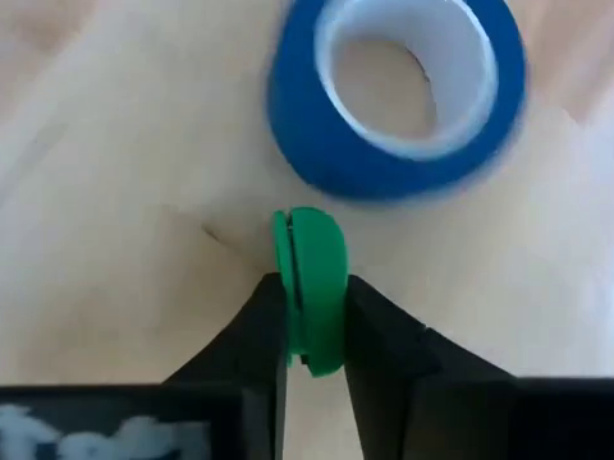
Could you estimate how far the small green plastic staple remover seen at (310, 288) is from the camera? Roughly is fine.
roughly 90 mm
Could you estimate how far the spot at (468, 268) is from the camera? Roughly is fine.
roughly 112 mm
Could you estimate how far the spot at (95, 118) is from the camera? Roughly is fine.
roughly 95 mm
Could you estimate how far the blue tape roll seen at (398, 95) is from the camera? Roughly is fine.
roughly 111 mm
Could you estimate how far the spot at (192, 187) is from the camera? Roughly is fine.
roughly 99 mm
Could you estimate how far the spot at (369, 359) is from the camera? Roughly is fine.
roughly 83 mm
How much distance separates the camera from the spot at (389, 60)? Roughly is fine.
roughly 111 mm
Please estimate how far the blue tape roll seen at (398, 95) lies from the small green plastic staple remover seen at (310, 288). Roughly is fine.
roughly 57 mm
